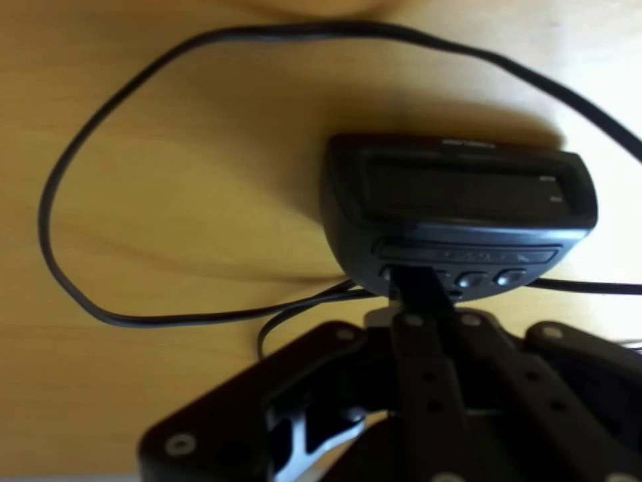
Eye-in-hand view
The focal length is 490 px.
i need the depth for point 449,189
159 millimeters

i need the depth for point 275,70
156 millimeters

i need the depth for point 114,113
161 millimeters

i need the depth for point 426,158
163 millimeters

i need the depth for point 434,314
133 millimeters

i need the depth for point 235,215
200 millimeters

